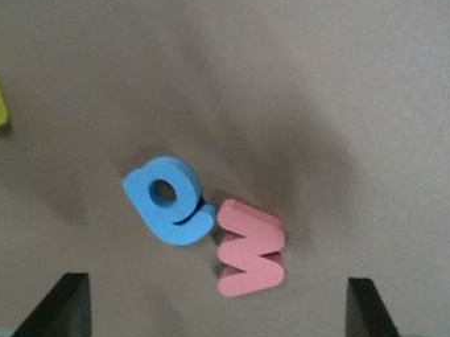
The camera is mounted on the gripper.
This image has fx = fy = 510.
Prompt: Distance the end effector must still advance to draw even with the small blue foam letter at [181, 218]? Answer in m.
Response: 0.021 metres more.

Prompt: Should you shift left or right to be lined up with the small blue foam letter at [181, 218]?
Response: Hmm, left.

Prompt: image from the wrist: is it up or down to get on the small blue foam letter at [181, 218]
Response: Up from the camera's view.

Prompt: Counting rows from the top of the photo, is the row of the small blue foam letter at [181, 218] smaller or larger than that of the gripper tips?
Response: The row number is smaller for the small blue foam letter at [181, 218].

